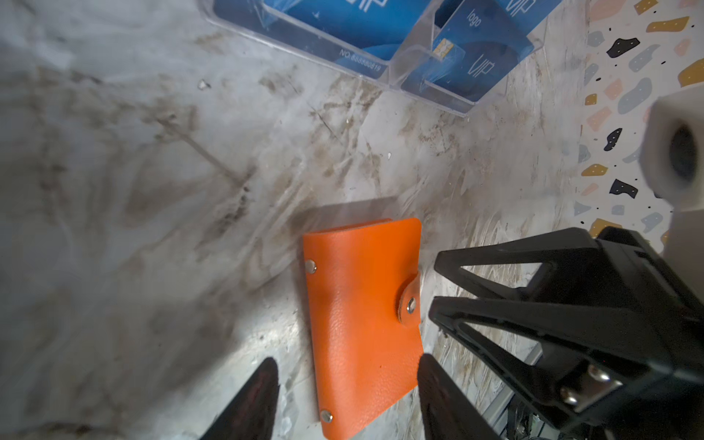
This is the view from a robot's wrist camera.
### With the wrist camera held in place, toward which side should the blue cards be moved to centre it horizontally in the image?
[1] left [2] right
1

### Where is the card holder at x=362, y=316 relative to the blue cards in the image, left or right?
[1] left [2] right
1

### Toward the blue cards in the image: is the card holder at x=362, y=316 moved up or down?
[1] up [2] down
1

